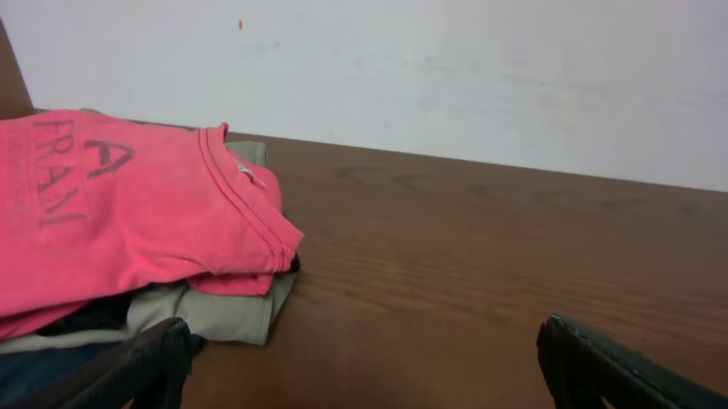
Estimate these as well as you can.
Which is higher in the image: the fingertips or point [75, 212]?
point [75, 212]
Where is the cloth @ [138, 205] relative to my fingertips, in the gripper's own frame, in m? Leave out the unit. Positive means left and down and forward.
[0.148, 0.032, 0.143]
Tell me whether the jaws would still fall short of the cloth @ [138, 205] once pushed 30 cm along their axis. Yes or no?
no
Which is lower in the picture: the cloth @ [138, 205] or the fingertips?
the fingertips
